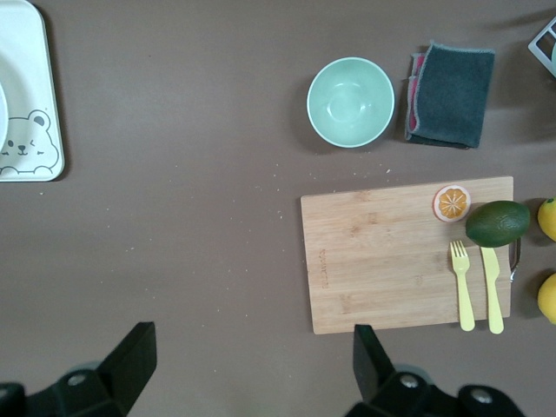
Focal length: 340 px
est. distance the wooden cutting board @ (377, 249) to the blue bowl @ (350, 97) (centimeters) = 24.0
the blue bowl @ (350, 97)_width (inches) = 4.7
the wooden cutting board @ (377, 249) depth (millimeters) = 540
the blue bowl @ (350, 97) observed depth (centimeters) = 49.7
